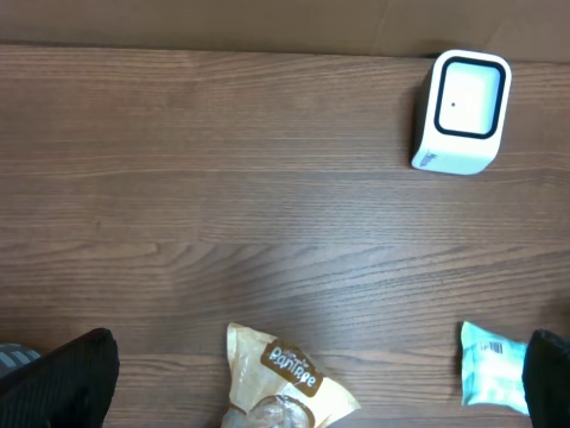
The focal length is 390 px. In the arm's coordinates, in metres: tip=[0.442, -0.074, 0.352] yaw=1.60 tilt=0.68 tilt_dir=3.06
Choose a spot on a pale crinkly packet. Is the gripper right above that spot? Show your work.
Pale crinkly packet: at (285, 396)
Where the gripper would land: (286, 312)
Error right in the picture ≈ 0.000 m
Error up in the picture ≈ -0.080 m
Picture right, in the arm's axes = (cos(yaw), sin(yaw)) = (cos(1.60), sin(1.60)) = (-0.029, 1.000)
Picture up, in the arm's axes = (-sin(yaw), cos(yaw)) = (-1.000, -0.029)
Move = error right · picture right + error up · picture up = 0.000 · (-0.029, 1.000) + (-0.080) · (-1.000, -0.029) = (0.080, 0.002) m
Target = tip + move = (0.442, -0.074) + (0.080, 0.002) = (0.522, -0.072) m
Distance to move = √(0.080² + 0.002²) = 0.080 m
Lined up (within 0.02 m)? 0.080 ≥ 0.02, so no
